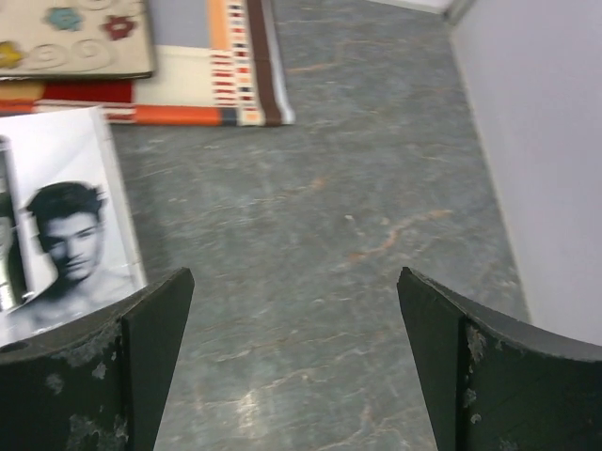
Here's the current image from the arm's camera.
How far is the bare table at (295, 274) from where the picture was taken, in metres? 0.402
quick q: the spot at pixel (582, 272) farther from cam than the spot at pixel (505, 207)? Write 1 for yes and 0 for no. 0
Need depth of the spot at pixel (130, 312) from the camera. Measure in metres. 0.098
Using depth, how far is the spot at pixel (109, 54) from the bare table at (295, 274), in metres? 0.329
Determine whether the spot at pixel (530, 35) is located at a distance greater than 0.3 m from the camera. Write 1 for yes and 0 for no. 1
Give me the depth of the spot at pixel (183, 61). Measure in metres. 0.454
Depth estimate for the spot at pixel (131, 142), please. Measure in metres. 0.403
Compute the depth of the spot at pixel (109, 54) in camera coordinates. Measure in metres. 0.416
